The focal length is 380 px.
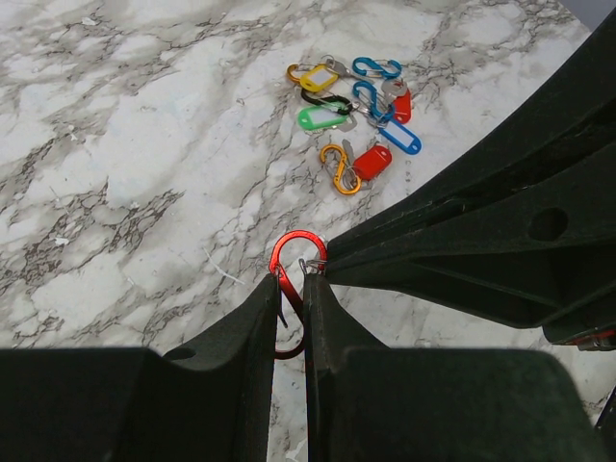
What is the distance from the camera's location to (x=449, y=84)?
407 mm

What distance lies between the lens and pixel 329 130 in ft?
1.156

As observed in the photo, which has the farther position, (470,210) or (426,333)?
(426,333)

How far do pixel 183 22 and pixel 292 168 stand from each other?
7.07 inches

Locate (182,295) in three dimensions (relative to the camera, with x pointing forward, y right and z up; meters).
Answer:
(0.277, -0.095, -0.043)

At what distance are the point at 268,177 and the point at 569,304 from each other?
24.8 centimetres

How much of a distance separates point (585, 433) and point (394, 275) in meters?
0.110

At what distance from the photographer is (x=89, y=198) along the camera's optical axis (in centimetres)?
28.4

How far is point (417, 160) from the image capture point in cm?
36.4

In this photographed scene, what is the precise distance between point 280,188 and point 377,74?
169 millimetres

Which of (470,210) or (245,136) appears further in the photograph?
(245,136)

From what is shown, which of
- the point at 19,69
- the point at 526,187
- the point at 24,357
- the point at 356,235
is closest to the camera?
the point at 24,357

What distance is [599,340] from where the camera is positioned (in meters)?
0.121

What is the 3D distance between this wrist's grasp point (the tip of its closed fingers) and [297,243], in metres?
0.161

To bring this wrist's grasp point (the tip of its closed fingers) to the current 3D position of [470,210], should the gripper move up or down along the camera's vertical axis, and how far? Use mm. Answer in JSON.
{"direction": "up", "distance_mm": 26}

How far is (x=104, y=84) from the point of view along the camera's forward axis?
12.46 inches

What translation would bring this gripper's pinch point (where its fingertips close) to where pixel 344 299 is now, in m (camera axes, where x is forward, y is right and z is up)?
(0.154, 0.033, -0.033)

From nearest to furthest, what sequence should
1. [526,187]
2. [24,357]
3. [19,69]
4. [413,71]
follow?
[24,357], [526,187], [19,69], [413,71]

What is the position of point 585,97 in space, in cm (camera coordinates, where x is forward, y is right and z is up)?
(8.7, 6.4, 3.2)

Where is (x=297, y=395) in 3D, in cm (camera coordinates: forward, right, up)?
(27.3, -1.0, -11.5)

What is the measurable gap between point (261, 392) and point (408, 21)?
17.87 inches

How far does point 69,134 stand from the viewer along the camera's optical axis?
296 mm

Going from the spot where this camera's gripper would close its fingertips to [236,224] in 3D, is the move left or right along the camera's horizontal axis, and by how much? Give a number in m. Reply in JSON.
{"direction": "left", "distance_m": 0.053}

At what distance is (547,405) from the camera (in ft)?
0.101

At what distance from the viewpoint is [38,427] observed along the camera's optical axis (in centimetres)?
3.0

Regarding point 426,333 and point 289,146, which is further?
point 289,146

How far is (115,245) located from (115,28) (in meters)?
0.206
